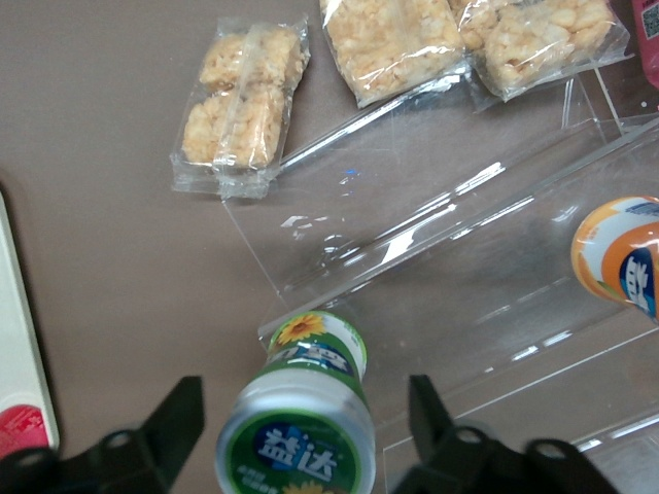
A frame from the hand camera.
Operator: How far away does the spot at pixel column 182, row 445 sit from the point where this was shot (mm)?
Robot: Approx. 123 millimetres.
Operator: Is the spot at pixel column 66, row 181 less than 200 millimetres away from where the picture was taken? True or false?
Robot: False.
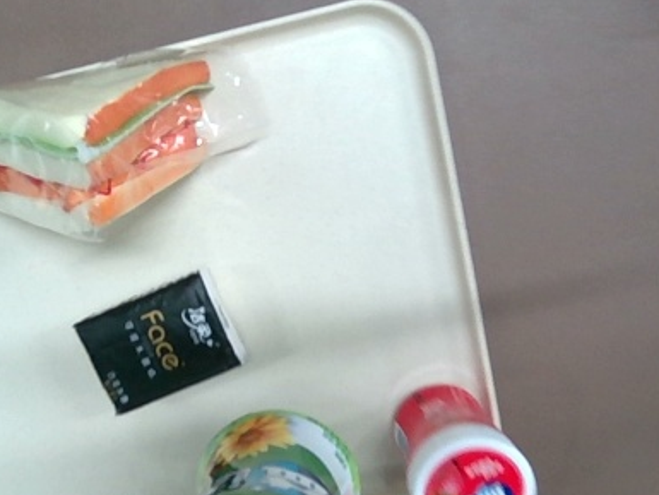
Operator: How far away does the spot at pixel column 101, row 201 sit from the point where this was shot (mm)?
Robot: Approx. 260 millimetres.
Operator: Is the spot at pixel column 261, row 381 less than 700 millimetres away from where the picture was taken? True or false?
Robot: True.
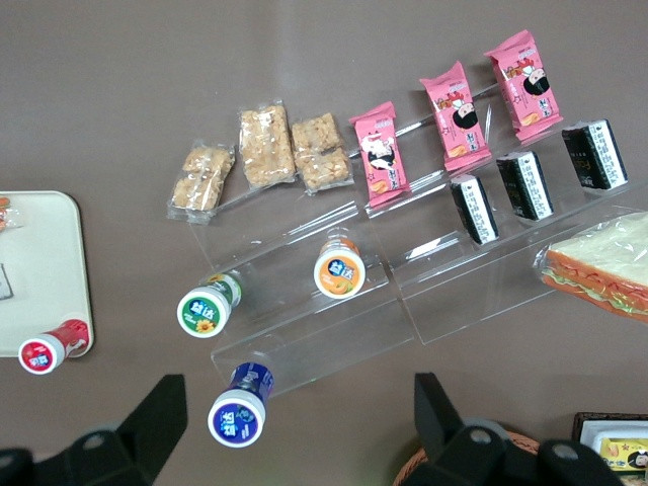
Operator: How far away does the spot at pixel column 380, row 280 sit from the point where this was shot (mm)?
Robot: Approx. 589 millimetres.
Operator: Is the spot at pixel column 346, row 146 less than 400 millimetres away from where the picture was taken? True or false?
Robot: False.
